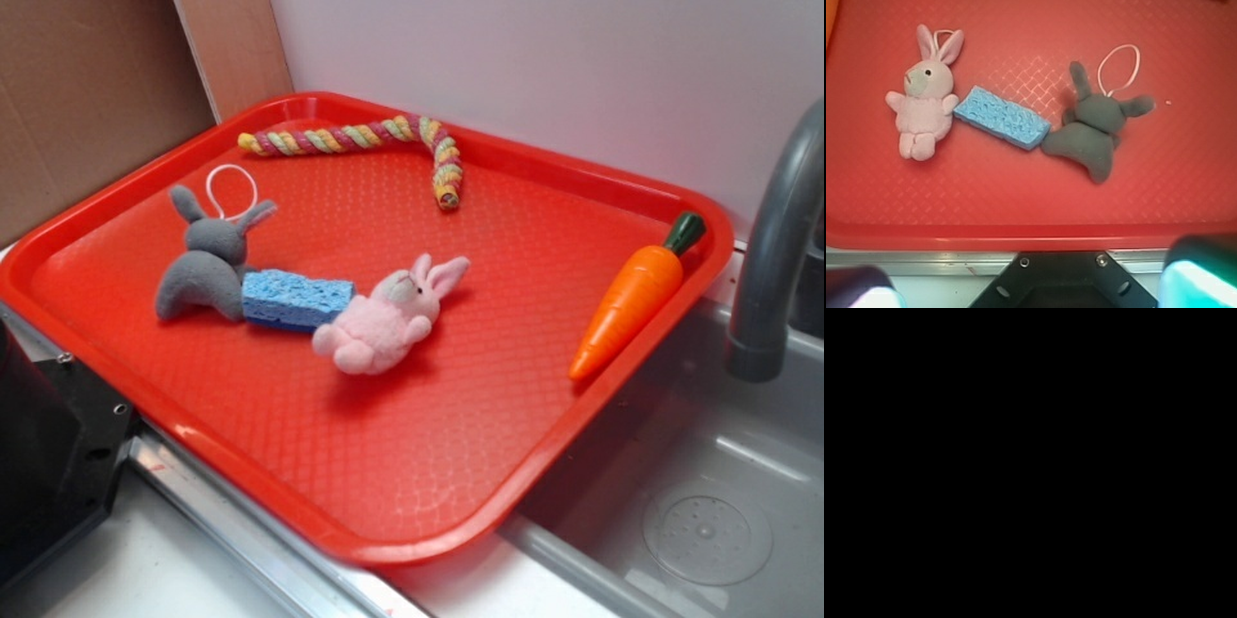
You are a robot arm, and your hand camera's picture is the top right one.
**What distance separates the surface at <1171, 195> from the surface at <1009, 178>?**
It comes to 14.3 centimetres.

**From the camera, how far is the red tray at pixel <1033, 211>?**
Around 30.4 centimetres.

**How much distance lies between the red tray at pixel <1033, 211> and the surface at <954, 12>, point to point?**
I'd say 19.3 centimetres.

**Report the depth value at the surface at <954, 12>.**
Its depth is about 31.9 centimetres.

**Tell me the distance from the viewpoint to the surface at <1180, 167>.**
I'd estimate 30.7 centimetres.

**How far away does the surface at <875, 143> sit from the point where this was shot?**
Roughly 30.8 centimetres from the viewpoint.

